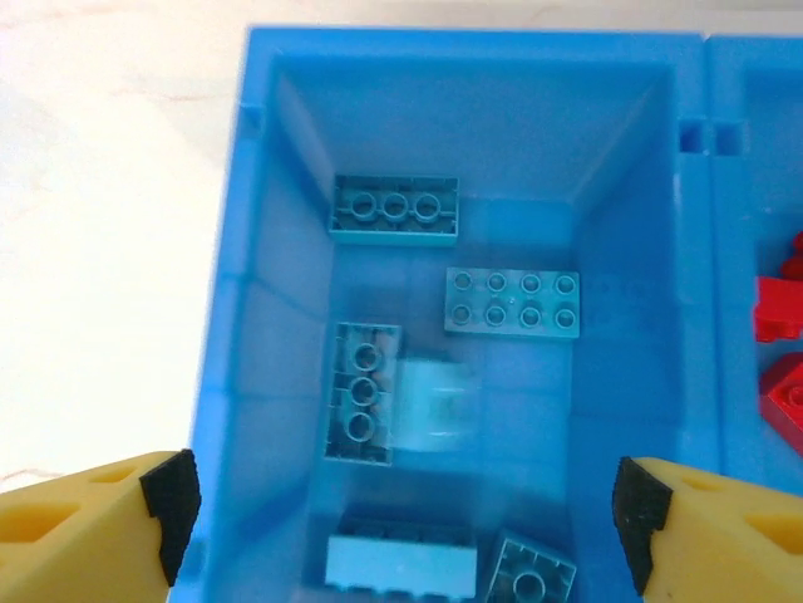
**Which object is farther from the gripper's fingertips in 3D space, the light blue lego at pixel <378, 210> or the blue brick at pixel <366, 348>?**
The light blue lego

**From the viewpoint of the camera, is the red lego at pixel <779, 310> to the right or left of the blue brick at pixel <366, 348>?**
Right

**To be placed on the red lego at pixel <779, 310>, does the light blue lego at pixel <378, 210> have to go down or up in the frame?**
Down

